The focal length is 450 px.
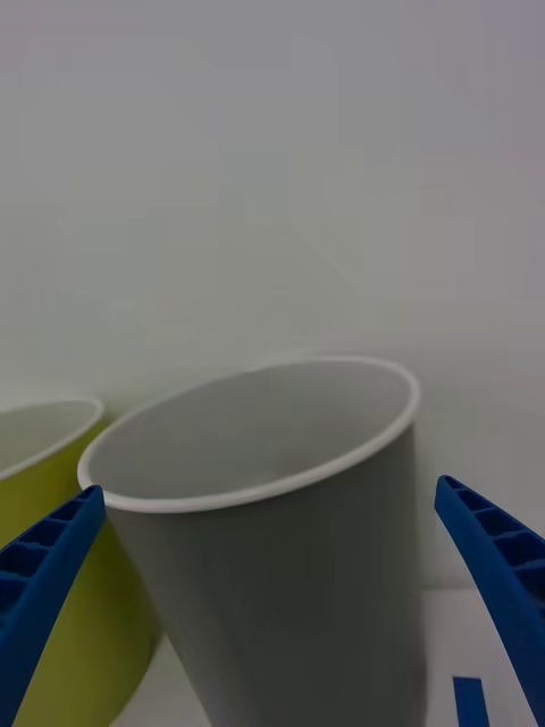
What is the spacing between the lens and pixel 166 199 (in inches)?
13.92

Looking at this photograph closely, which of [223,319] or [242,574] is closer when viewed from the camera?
[242,574]

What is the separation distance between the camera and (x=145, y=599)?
1.306 ft

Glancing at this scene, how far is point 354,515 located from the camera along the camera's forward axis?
0.20m

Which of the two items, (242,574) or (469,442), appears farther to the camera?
(469,442)

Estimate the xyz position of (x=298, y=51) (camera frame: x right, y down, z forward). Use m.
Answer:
(0.019, -0.220, 0.310)

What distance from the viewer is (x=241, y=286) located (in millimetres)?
359

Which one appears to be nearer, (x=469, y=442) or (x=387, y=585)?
(x=387, y=585)

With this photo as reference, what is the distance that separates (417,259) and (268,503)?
22.5cm

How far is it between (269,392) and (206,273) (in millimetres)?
110

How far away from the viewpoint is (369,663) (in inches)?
9.28

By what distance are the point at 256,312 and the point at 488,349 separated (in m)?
0.18

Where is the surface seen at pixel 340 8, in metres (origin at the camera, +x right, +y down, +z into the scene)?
(0.047, -0.242, 0.299)

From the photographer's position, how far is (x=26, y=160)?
36.5cm

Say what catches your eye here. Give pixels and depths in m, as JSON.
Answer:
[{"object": "gray bin", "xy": [285, 568], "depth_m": 0.201}, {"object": "light green bin", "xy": [105, 613], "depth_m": 0.337}]

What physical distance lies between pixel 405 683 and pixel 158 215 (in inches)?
14.42

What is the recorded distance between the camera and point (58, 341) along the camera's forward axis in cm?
39.7

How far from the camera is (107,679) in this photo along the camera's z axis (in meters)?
0.34
